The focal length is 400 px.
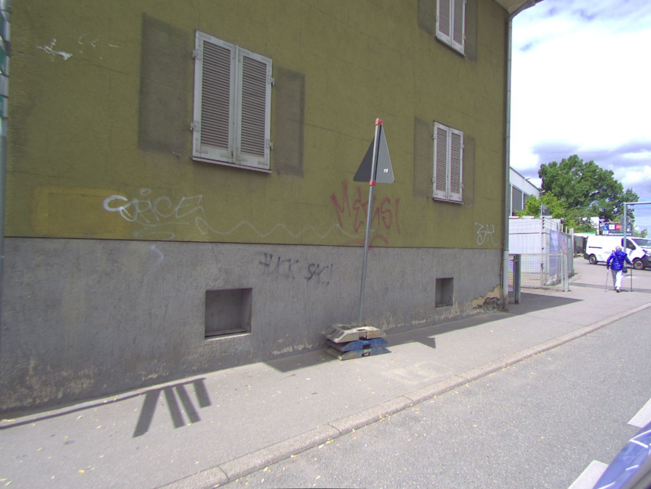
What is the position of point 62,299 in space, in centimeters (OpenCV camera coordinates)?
(-228, 45, 347)

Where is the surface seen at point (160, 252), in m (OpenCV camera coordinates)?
(-1.66, 0.08, 4.02)

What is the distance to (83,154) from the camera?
3577mm

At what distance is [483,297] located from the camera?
27.5ft

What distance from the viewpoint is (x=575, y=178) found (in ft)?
241

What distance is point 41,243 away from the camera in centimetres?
337

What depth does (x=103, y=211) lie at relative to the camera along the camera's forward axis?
12.0ft

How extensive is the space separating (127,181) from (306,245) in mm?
2277

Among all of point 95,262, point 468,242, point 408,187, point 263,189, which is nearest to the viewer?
point 95,262

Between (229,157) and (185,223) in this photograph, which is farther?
(229,157)

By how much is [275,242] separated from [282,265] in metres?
0.29

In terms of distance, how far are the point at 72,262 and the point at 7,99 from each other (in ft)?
4.46

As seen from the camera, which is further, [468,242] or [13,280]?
[468,242]

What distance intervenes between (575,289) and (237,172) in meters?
12.8

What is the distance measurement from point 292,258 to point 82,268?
2323 mm

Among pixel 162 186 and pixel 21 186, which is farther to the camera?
pixel 162 186

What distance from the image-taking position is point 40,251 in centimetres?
336

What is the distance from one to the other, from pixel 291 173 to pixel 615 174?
3359 inches

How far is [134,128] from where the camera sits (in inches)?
151

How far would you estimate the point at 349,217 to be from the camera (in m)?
5.77

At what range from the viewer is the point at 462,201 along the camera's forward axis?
7.73m

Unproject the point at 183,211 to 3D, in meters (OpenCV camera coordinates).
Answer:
(-1.48, -0.33, 4.17)

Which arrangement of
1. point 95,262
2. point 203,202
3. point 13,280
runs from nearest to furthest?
point 13,280
point 95,262
point 203,202
